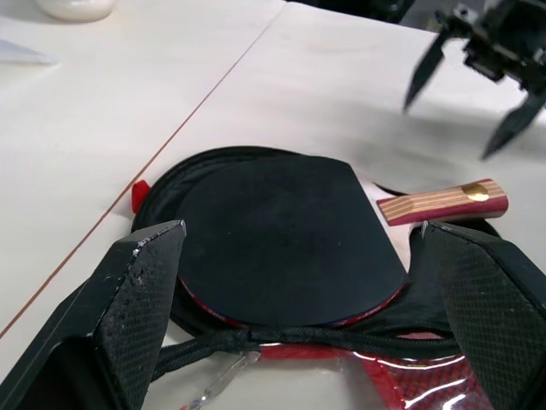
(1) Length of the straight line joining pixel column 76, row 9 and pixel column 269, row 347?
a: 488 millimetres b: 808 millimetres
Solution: a: 488 millimetres
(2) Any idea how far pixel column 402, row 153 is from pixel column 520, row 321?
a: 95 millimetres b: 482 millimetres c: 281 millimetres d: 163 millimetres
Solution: c: 281 millimetres
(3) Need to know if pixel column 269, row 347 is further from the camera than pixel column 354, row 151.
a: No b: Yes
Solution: a: No
